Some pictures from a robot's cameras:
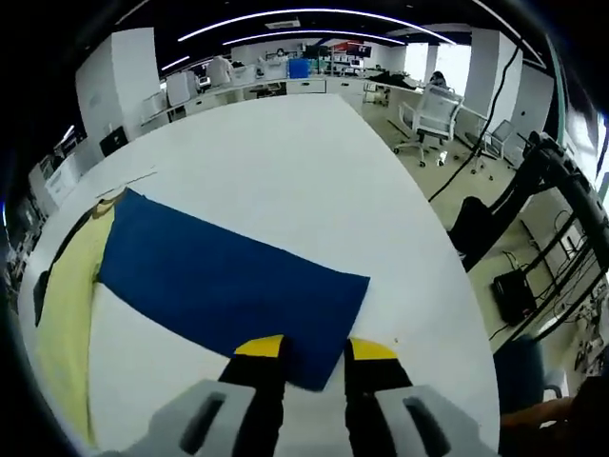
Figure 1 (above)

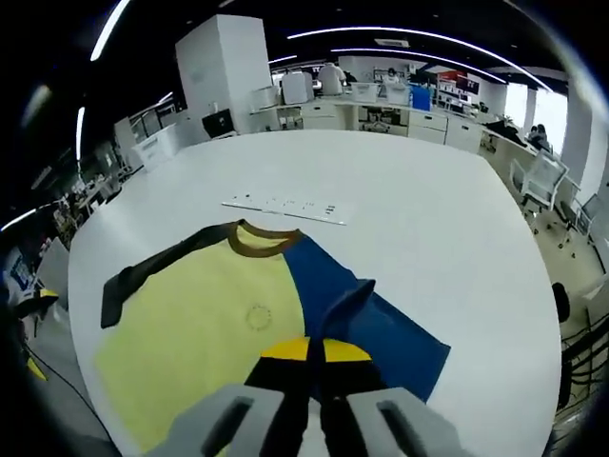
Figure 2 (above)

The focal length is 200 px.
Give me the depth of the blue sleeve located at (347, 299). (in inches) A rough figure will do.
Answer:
~5 in
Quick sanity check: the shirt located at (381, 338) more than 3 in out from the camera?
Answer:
Yes
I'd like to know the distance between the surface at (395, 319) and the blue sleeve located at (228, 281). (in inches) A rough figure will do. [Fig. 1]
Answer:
~6 in
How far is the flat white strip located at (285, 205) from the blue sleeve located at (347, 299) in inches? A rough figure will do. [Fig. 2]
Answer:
~12 in
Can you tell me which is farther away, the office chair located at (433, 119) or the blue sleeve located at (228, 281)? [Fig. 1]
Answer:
The office chair
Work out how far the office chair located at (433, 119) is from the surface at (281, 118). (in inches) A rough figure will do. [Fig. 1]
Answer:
~73 in
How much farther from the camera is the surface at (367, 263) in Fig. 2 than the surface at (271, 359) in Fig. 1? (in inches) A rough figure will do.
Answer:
8 in
